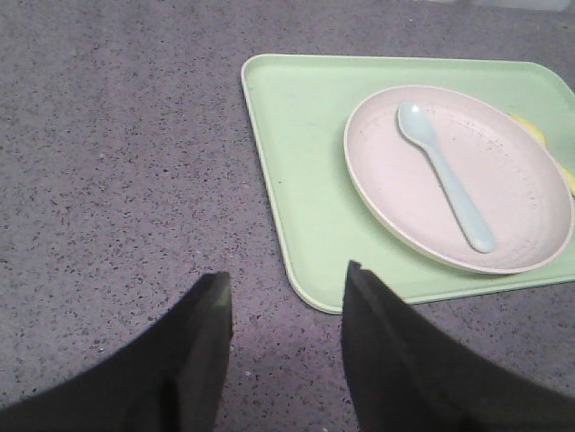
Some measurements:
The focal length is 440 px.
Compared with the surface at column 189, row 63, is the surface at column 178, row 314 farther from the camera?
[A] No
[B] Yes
[A] No
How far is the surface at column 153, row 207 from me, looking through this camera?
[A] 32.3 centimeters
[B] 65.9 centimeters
[A] 32.3 centimeters
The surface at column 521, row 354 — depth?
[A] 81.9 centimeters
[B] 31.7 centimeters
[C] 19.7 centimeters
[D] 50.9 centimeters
[B] 31.7 centimeters
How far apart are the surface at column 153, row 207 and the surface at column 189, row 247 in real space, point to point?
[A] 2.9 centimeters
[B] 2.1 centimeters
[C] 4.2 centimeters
[C] 4.2 centimeters
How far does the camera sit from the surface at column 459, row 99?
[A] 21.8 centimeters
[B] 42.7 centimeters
[B] 42.7 centimeters
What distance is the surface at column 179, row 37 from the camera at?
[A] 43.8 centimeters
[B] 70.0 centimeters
[A] 43.8 centimeters
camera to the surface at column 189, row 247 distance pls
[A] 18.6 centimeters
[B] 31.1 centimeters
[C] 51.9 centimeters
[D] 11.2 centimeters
[B] 31.1 centimeters
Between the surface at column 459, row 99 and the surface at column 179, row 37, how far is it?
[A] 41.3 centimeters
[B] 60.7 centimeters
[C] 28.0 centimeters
[C] 28.0 centimeters
